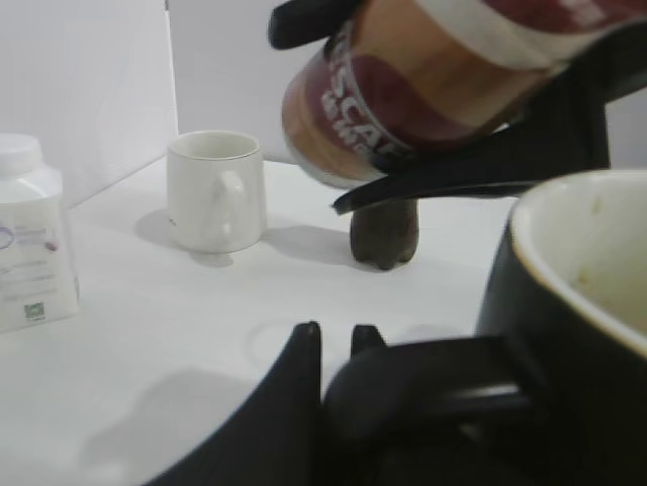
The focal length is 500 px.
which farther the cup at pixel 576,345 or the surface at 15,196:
surface at 15,196
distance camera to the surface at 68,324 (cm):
34.2
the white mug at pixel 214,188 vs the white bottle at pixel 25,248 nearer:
white bottle
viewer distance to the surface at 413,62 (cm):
13.1
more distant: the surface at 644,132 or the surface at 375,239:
surface at 644,132
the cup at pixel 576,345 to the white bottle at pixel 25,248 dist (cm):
32.9
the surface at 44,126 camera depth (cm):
45.4
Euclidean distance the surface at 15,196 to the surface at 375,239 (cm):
25.8
